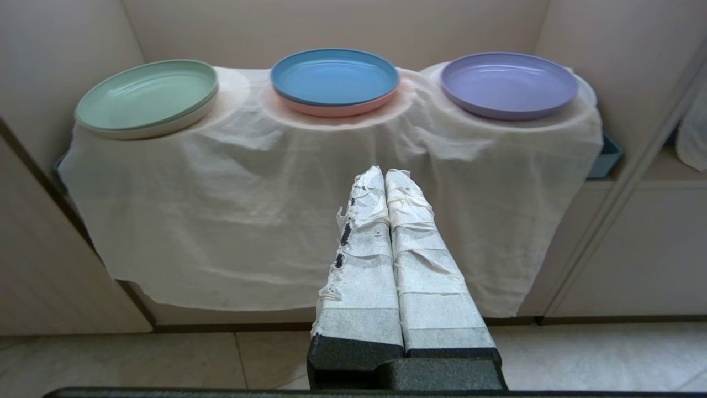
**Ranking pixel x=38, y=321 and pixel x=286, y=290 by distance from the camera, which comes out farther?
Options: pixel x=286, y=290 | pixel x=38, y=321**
pixel x=38, y=321

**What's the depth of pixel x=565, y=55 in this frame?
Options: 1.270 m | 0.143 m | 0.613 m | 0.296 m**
0.613 m

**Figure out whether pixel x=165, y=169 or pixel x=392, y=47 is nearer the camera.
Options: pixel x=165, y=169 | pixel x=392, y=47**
pixel x=165, y=169

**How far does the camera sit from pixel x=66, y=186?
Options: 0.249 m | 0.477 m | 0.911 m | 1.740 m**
0.477 m

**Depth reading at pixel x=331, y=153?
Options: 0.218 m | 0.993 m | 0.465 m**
0.465 m

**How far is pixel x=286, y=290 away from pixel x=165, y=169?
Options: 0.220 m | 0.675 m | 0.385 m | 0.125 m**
0.220 m

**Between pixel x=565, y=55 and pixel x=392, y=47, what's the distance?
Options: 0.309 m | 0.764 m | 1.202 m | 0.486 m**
0.309 m

